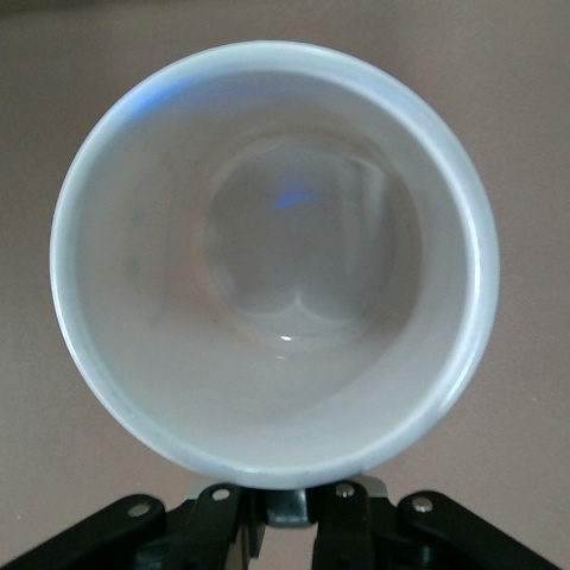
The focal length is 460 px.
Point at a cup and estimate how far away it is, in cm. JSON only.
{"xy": [277, 266], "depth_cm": 18.2}
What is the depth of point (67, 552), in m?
0.095
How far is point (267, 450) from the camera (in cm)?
10.9
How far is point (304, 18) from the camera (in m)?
0.172
